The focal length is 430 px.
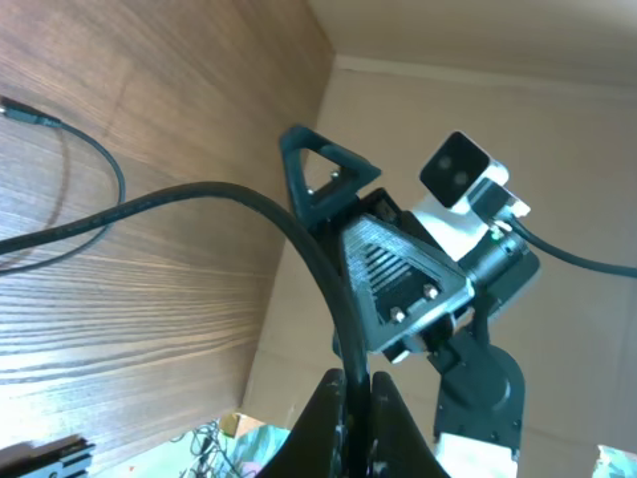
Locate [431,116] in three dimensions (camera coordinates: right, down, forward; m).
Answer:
(0.230, -0.248, 0.851)

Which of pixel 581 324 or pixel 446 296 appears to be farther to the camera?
pixel 581 324

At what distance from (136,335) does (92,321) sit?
78 millimetres

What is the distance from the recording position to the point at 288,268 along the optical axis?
35.96 inches

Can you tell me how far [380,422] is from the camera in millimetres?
68

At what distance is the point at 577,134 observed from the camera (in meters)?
0.75

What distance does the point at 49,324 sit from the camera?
47.5 cm

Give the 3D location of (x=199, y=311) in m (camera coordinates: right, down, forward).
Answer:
(-0.187, 0.115, 0.707)

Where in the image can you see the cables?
[222, 190]

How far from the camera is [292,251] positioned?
3.007 feet

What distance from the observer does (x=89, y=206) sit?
0.49m

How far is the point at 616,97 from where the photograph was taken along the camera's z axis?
2.404 ft

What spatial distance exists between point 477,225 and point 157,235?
44.8 cm

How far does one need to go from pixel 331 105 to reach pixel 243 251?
1.247ft

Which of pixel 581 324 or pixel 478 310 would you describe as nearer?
pixel 478 310

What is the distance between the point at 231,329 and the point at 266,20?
0.53 metres

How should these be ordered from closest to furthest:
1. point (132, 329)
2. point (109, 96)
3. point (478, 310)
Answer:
point (478, 310) → point (109, 96) → point (132, 329)

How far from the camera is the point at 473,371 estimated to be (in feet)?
0.92
